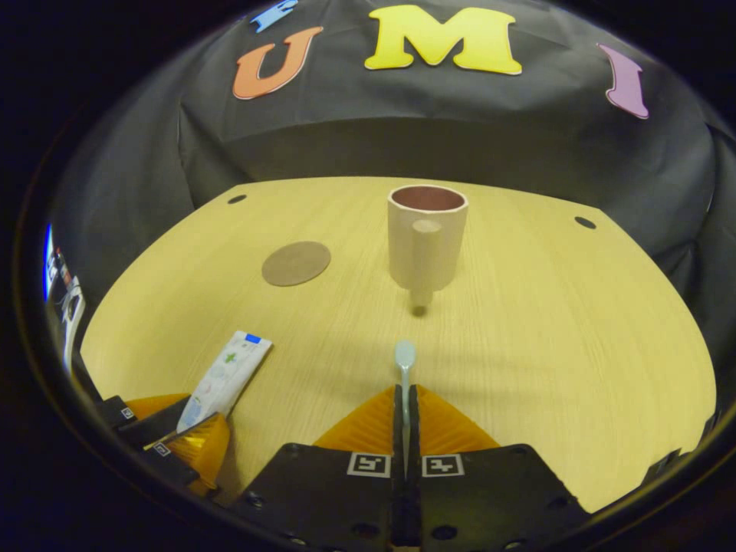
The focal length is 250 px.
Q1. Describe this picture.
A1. A gripper holds a pale toothbrush over a light wooden table with a mug and a flat round coaster, while a second gripper at the left holds a white tube, and large colourful letters hang on a dark cloth behind.

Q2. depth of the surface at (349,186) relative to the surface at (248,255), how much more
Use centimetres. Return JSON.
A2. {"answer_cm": 18.9}

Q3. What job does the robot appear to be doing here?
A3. Handling a toothbrush near a mug

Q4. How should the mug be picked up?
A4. Grip it firmly by the handle, which faces the camera, and keep it upright.

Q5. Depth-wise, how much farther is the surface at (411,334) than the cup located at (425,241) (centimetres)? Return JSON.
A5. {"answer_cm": 3.9}

